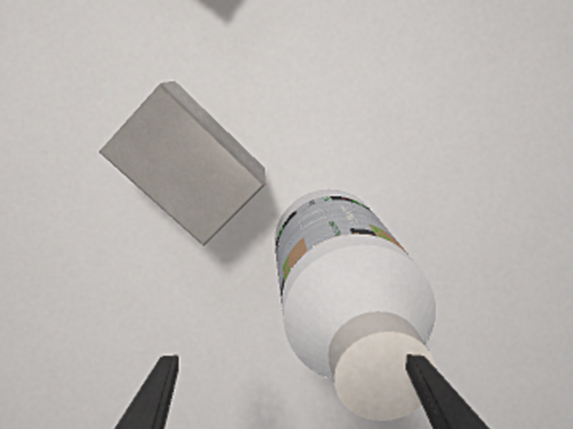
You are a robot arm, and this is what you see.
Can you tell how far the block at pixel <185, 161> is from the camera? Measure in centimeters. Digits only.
21.6

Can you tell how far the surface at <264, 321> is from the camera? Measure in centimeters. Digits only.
28.5

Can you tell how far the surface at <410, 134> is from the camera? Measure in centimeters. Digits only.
26.2

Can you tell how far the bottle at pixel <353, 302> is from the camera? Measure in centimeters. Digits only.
16.7

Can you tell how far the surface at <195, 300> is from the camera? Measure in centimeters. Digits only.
27.9

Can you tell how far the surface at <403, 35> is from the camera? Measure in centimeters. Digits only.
24.9

